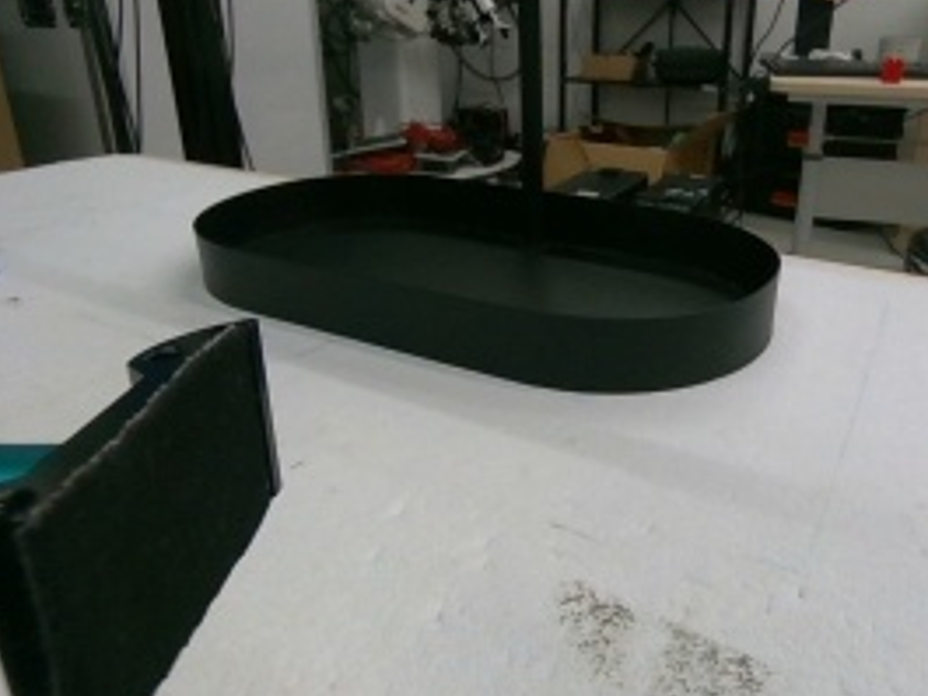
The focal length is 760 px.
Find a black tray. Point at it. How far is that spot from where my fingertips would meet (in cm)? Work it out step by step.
Where the fingertips would meet: pixel (613, 375), depth ≈ 11.2 cm
Black tray: pixel (551, 292), depth ≈ 37.3 cm
Forward = object depth - fingertip depth = 37.3 - 11.2 = 26.1 cm
Right of the fingertips ≈ -0.9 cm
Down from the fingertips ≈ -2.2 cm
Straight-line distance = sqrt(forward^2 + right^2 + down^2) = sqrt(26.1^2 + (-0.9)^2 + (-2.2)^2) = 26.2 cm
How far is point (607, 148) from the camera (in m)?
2.556
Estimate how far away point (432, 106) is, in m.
3.186
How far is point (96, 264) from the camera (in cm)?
40.7
